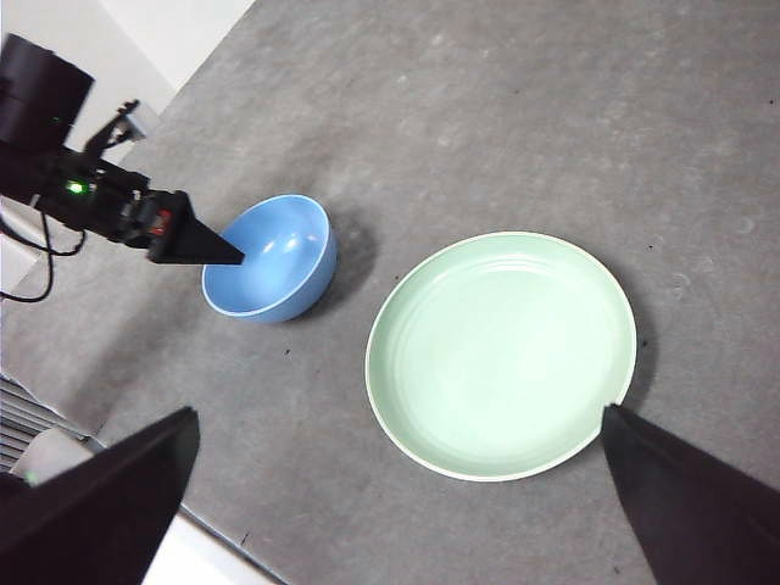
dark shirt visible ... no
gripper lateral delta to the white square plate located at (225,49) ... no white square plate visible
